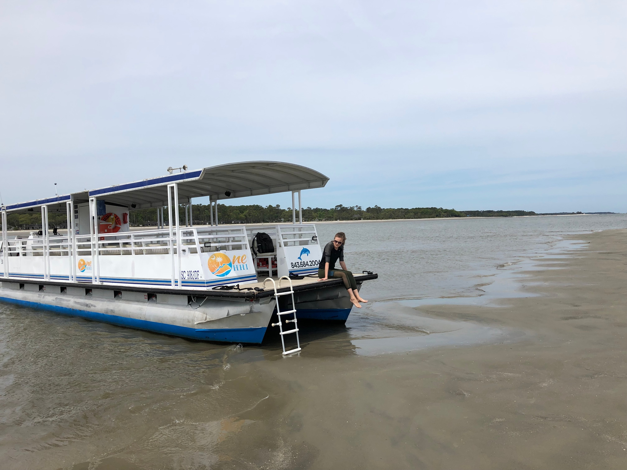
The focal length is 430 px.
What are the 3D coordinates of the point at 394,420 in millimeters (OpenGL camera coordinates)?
(900, -2062, -4809)

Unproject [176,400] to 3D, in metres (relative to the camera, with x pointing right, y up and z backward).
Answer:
(-1.86, -2.25, -5.88)

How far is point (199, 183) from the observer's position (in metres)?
10.3

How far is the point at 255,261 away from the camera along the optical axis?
9922 mm

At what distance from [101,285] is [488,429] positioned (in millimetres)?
8972

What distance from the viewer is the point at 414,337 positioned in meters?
8.24

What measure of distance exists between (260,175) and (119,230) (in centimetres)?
720

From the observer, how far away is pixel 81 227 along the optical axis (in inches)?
549

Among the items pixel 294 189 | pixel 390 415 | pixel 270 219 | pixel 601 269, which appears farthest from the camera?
pixel 270 219

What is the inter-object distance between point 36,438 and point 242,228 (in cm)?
479

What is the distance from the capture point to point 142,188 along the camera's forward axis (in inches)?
356

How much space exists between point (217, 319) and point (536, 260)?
17.9m

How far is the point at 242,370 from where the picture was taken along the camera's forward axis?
22.6 feet

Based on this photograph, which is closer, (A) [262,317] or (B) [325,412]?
(B) [325,412]

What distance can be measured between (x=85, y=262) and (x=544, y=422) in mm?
10638

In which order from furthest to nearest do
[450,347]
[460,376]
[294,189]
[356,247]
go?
[356,247] → [294,189] → [450,347] → [460,376]

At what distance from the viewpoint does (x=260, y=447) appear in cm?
448

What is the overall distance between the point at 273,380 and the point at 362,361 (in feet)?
4.94

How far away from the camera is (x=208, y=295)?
305 inches

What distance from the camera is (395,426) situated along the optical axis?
15.4 ft

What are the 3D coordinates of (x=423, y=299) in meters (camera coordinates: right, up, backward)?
(3.13, -1.86, -12.37)

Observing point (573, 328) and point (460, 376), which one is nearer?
point (460, 376)

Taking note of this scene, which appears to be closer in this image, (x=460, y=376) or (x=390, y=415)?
(x=390, y=415)
